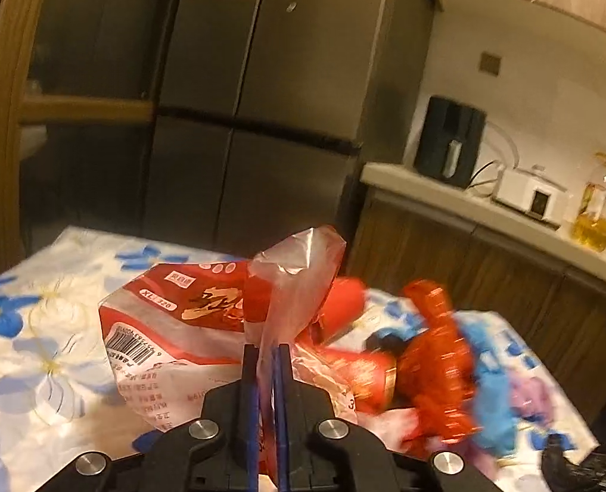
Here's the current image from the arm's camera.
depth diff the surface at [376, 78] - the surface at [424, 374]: 65.2 cm
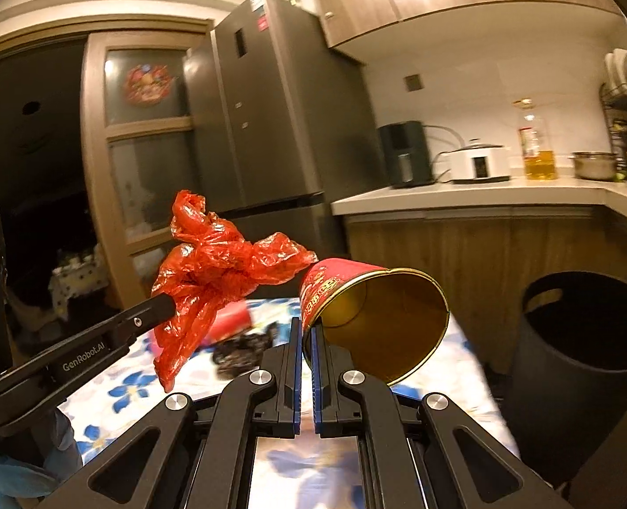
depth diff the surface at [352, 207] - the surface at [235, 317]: 52.6 cm
